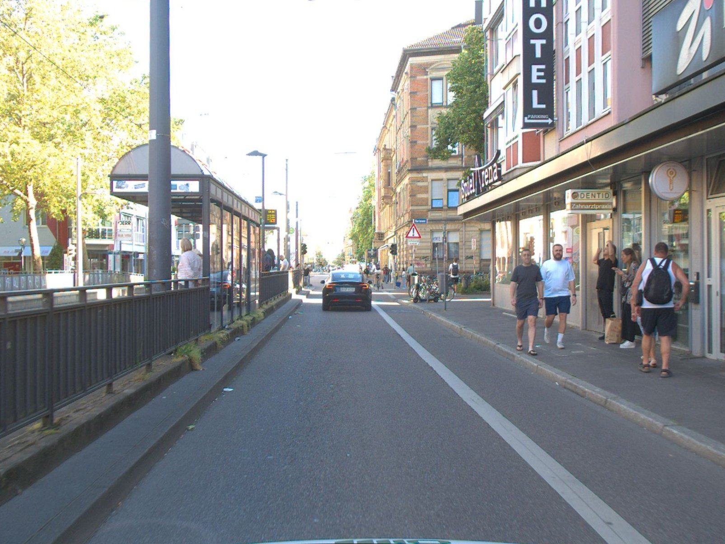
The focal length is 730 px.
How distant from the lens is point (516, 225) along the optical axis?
23007 millimetres

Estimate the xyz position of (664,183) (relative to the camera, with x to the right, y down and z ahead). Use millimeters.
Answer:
(4707, -1310, 11446)

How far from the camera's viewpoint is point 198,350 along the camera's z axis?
10.1m

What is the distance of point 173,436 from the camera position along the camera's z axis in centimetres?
625

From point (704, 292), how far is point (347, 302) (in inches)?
628

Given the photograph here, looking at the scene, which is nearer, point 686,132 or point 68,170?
point 686,132

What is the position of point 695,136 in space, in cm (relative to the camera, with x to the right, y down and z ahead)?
(436, -169, 961)

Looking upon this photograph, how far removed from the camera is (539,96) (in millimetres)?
16256

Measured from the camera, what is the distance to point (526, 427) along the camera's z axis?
726cm

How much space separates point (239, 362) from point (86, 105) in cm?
3524

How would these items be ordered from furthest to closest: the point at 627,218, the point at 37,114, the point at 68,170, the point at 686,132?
1. the point at 37,114
2. the point at 68,170
3. the point at 627,218
4. the point at 686,132

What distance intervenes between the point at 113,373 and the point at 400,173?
2214 inches

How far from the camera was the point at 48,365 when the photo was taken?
515 cm

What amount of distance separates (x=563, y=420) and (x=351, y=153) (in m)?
41.8

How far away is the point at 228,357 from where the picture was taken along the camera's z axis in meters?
11.5

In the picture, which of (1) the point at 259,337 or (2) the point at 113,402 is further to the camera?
(1) the point at 259,337

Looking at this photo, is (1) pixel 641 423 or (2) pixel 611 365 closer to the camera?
(1) pixel 641 423

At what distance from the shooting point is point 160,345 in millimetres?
8492

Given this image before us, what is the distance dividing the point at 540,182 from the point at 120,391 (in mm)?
11780

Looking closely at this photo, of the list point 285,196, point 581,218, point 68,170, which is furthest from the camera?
point 68,170

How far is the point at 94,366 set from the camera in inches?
241

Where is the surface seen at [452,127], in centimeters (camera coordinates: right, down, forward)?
(504, -772, 4101)

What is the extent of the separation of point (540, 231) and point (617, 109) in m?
7.64
